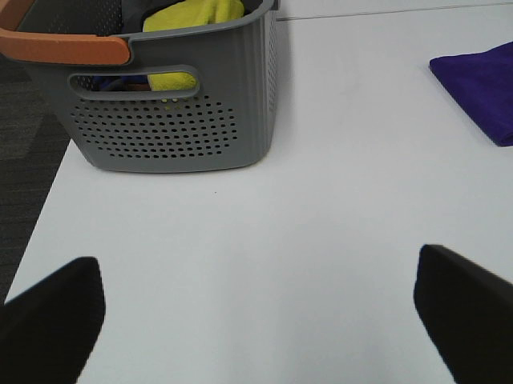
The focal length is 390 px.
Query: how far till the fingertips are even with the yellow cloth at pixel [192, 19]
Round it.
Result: Approx. 37 cm.
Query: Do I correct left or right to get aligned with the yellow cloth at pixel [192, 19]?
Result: Left, no doubt.
